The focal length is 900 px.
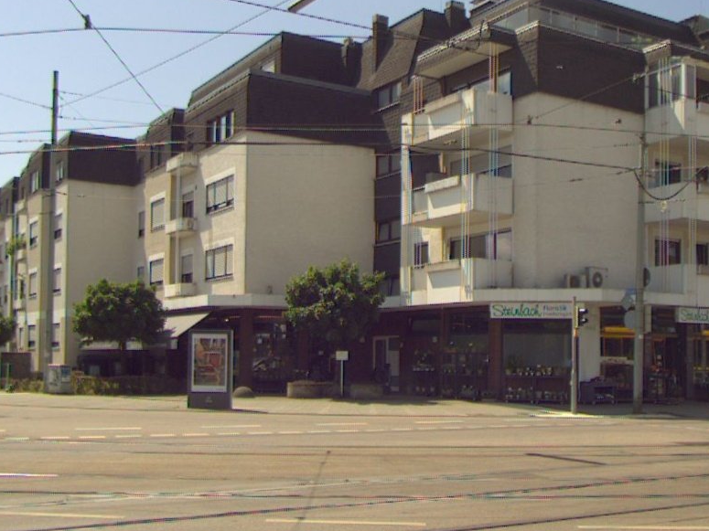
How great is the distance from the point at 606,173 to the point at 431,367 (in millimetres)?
9368

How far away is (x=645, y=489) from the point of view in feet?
33.9

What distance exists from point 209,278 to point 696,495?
98.0 ft

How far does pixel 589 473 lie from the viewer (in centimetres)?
1159

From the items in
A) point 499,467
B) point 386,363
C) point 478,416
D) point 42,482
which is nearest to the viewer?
point 42,482

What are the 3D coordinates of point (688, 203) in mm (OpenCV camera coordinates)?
(11632, -2075, 31954)

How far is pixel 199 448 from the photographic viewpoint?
14.1 m

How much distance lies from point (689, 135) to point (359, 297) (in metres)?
13.0

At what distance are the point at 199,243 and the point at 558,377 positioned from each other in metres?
16.7

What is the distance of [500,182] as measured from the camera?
102ft

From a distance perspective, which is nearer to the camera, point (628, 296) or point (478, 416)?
point (478, 416)

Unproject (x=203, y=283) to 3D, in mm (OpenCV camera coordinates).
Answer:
(-6491, 765, 38561)

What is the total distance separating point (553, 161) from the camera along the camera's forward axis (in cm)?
3108

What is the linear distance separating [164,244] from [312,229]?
809cm

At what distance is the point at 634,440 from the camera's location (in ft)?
52.4

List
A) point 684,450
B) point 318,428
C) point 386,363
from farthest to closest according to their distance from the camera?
point 386,363
point 318,428
point 684,450

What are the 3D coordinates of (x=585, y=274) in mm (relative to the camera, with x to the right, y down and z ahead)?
(7837, 326, 30804)

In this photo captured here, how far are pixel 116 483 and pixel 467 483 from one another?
13.2 ft

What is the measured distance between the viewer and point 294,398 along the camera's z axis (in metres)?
28.2

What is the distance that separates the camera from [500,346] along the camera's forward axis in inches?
1252

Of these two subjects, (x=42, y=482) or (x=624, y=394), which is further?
(x=624, y=394)

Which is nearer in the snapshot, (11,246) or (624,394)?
(624,394)

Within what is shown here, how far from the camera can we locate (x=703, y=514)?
8.66m
